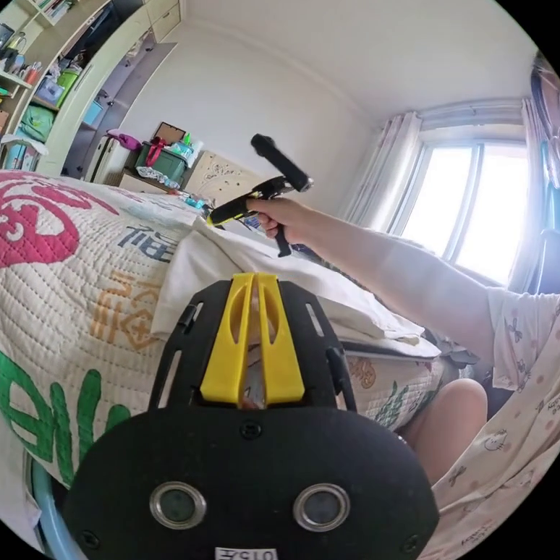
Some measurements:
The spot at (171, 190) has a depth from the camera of 3.00 meters.
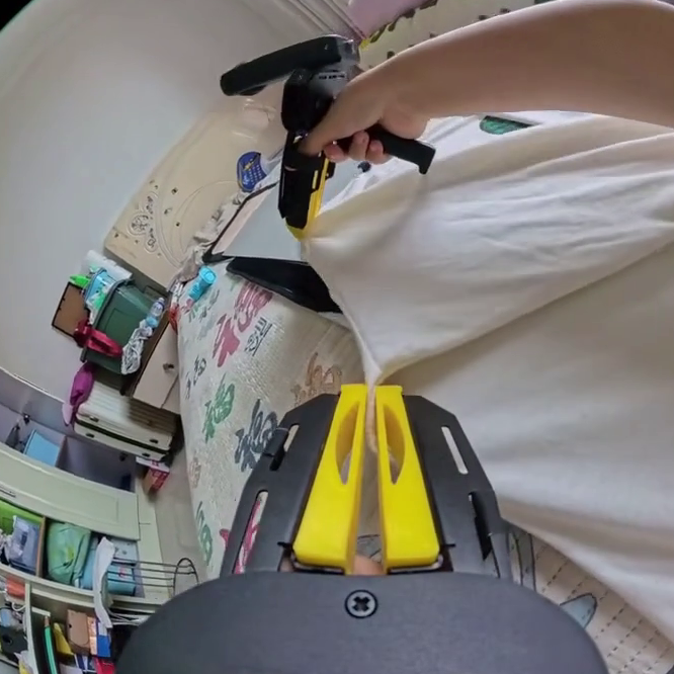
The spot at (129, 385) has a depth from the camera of 2.72 meters.
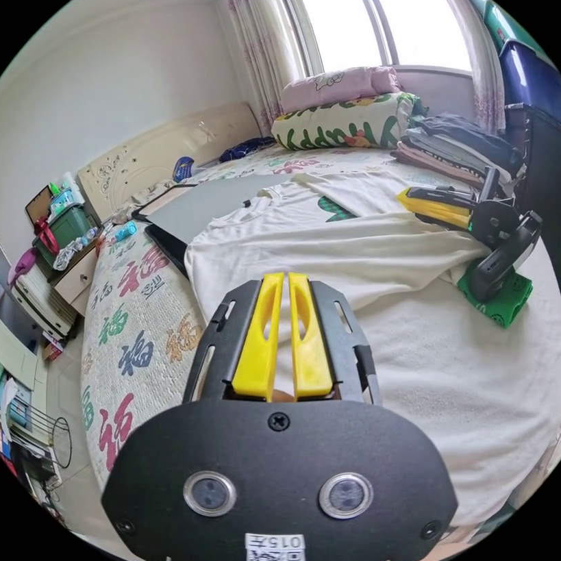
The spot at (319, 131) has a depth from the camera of 1.80 meters.
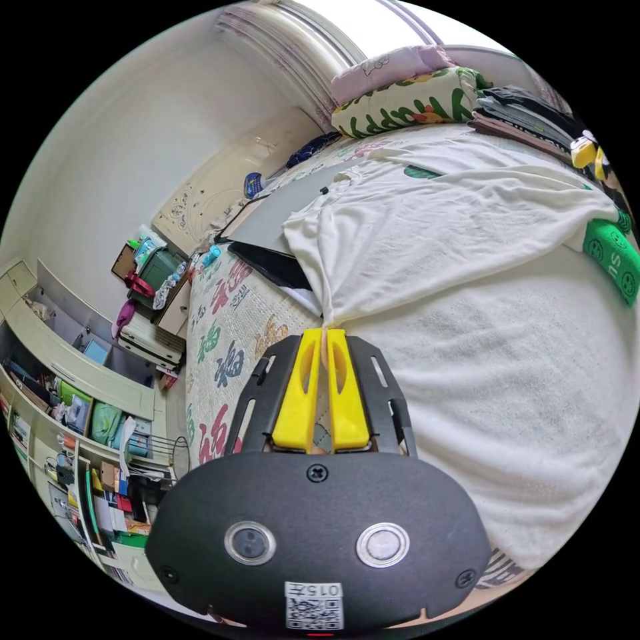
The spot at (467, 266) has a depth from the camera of 0.25 meters.
